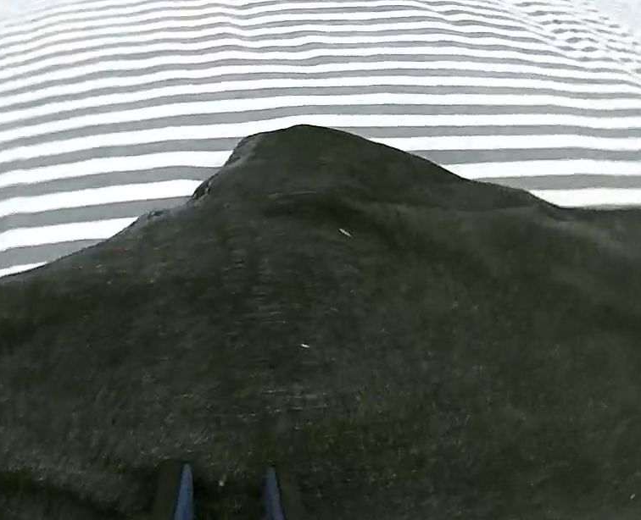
Give the pixel coordinates of a striped bed. <222, 48>
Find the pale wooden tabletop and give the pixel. no pale wooden tabletop visible
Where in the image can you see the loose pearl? not in view
